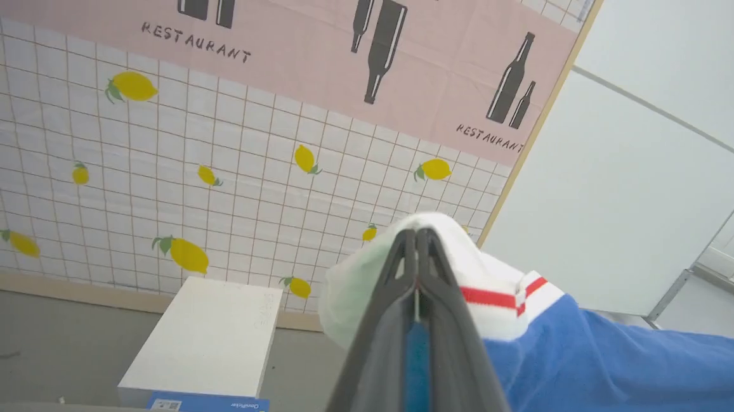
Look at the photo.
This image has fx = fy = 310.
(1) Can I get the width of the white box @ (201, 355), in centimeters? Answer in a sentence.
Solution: The width of the white box @ (201, 355) is 22.9cm.
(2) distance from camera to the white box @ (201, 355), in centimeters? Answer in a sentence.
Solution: The white box @ (201, 355) appears at a camera distance of 58.6cm.
